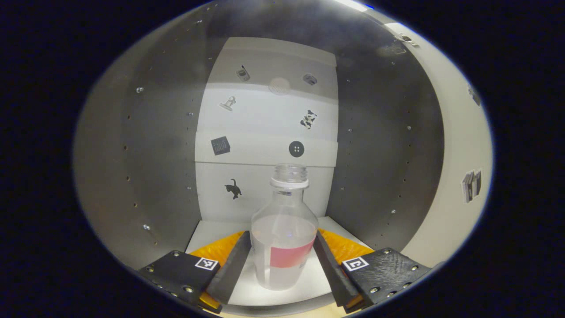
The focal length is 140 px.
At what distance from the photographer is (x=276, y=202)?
0.363 feet

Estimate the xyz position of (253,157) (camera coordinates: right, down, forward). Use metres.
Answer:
(-0.066, -0.010, 0.316)

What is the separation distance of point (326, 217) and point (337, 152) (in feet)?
0.728

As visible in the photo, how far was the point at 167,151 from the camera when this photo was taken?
154 millimetres

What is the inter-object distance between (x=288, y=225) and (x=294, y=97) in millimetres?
336

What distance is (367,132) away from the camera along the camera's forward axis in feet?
0.869

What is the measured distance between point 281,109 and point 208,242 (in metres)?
0.380

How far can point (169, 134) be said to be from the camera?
6.10 inches

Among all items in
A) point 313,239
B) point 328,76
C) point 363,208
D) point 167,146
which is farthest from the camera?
point 328,76

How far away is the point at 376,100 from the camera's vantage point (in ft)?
0.737

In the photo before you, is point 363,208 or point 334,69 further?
point 334,69

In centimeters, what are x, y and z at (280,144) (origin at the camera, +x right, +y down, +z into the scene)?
(-0.3, -4.7, 33.0)

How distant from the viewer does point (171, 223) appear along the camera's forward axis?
148 millimetres

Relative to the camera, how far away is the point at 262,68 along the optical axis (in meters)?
0.296

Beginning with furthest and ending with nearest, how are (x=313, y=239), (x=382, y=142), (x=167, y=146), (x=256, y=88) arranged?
(x=256, y=88)
(x=382, y=142)
(x=167, y=146)
(x=313, y=239)

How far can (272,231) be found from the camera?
0.099 meters

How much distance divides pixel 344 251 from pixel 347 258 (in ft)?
0.045

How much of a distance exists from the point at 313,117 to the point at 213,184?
312mm

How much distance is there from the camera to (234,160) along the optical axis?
0.305 meters

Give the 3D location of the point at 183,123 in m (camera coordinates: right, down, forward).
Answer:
(-0.177, -0.079, 0.201)

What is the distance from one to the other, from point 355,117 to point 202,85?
375 mm

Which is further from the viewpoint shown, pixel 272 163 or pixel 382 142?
pixel 272 163

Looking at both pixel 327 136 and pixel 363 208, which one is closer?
pixel 363 208
